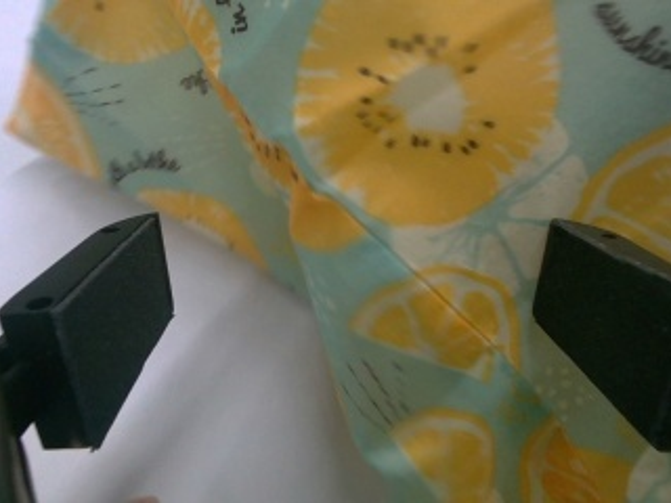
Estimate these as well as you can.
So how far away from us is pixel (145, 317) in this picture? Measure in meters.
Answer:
Approximately 0.089 m.
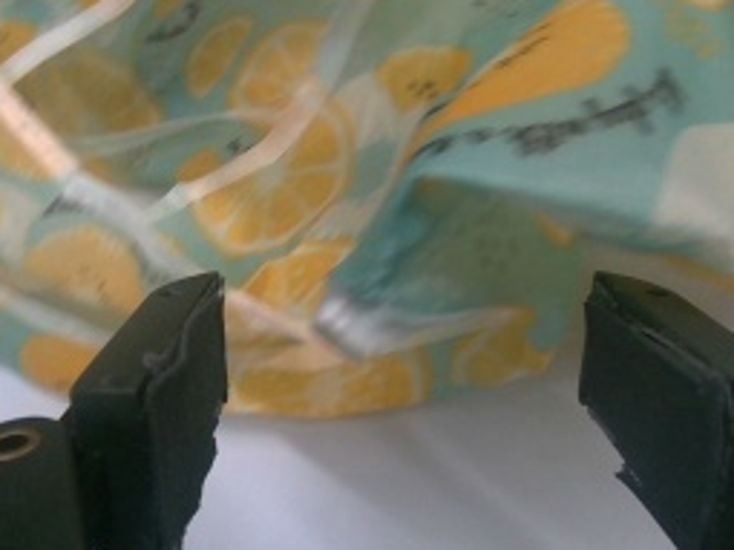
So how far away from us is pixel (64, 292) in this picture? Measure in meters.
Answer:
Approximately 0.164 m.
